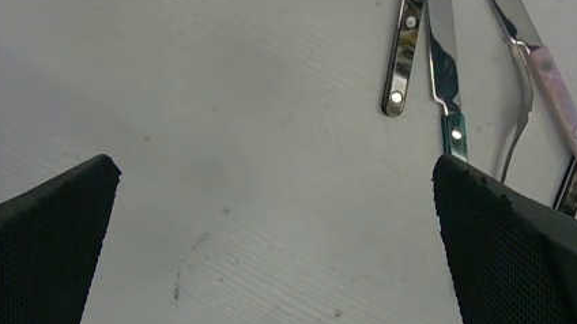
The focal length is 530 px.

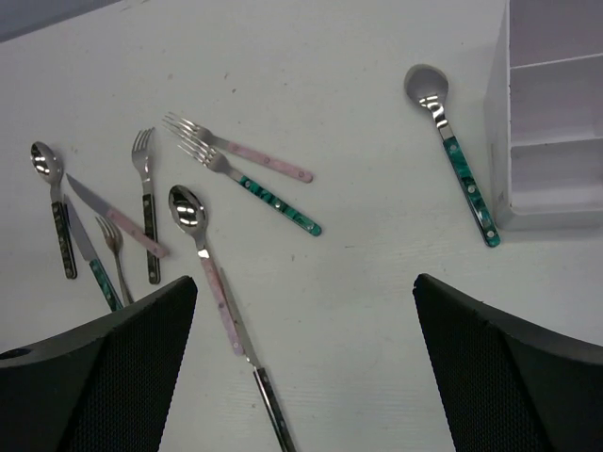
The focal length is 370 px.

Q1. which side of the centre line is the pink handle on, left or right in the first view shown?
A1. right

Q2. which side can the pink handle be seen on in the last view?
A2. left

